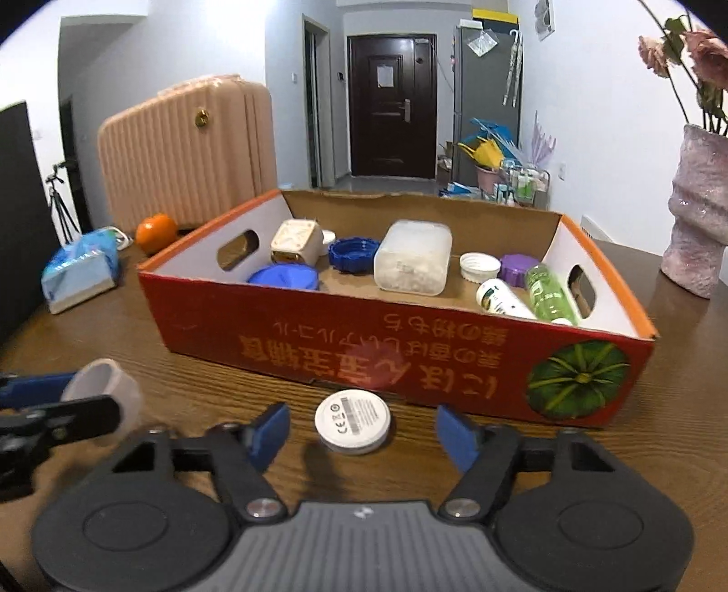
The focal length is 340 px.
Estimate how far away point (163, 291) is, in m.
0.198
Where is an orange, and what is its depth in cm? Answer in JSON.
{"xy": [155, 233], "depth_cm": 39.8}
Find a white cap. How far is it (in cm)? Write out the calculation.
Pixel: (352, 420)
Edges: (315, 421), (390, 421)
Size in pixels = 390 − 315 = 75 px
Actual size ≈ 4.1 cm
Depth = focal length × actual size ÷ size in pixels = 340 × 4.1 ÷ 75 = 18.6 cm
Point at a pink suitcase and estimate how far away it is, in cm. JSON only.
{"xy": [190, 153], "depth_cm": 39.4}
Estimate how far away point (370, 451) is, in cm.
17.0
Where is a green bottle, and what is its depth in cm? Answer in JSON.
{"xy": [552, 307], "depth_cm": 22.9}
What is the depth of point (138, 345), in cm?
24.8
